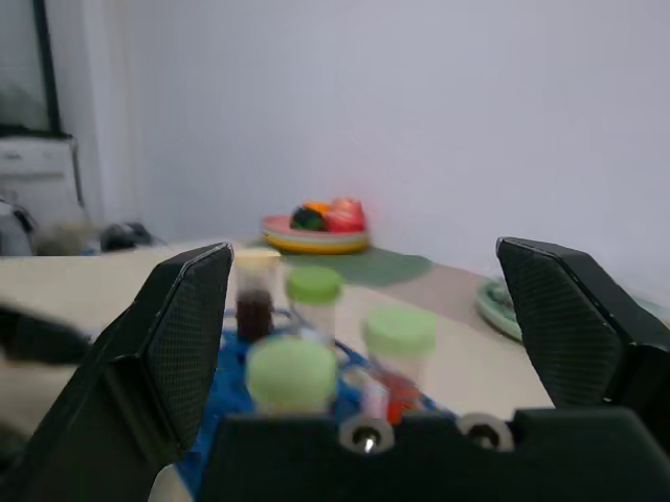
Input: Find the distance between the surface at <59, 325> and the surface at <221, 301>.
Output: About 20.7 cm
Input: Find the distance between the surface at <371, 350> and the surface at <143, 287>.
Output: About 12.9 cm
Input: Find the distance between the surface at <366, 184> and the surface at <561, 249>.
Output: About 67.2 cm
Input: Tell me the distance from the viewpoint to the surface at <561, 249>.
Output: About 8.1 cm
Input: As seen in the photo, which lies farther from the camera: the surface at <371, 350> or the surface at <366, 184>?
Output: The surface at <366, 184>
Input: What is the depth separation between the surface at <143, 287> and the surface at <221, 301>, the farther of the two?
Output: About 2.1 cm
